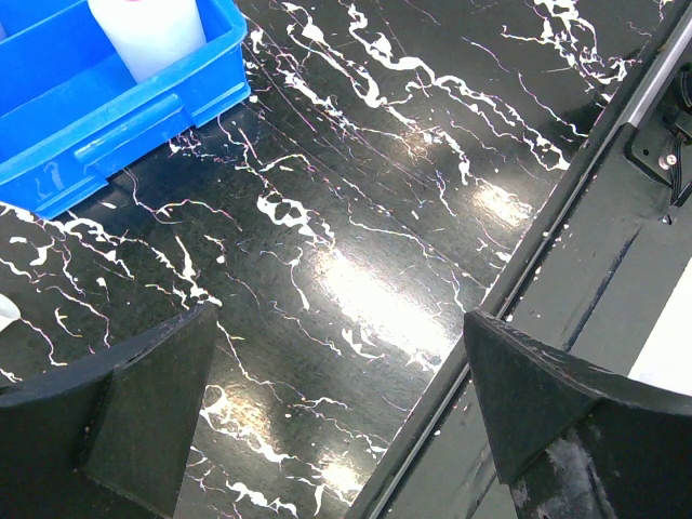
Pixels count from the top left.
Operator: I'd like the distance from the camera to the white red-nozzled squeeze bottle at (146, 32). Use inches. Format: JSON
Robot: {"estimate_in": 9.7}
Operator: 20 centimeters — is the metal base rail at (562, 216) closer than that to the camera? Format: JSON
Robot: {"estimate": false}
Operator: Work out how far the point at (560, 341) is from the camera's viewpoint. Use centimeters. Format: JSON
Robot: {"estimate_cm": 36.3}
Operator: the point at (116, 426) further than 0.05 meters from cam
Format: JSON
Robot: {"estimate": true}
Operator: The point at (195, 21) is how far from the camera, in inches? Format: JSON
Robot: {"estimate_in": 10.8}
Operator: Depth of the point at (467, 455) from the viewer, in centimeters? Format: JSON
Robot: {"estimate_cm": 34.4}
